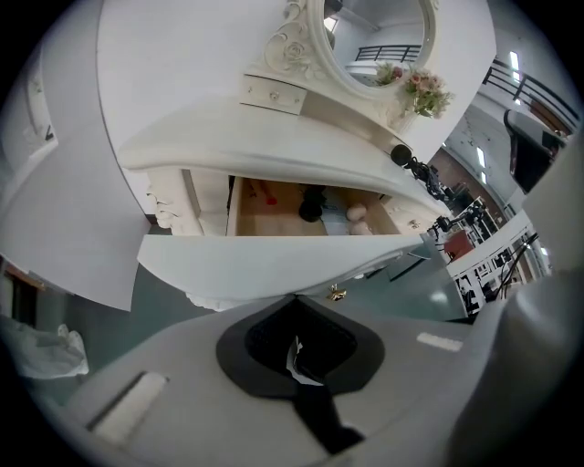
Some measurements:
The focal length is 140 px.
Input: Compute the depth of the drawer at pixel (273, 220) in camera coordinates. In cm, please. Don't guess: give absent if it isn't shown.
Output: 26.7 cm
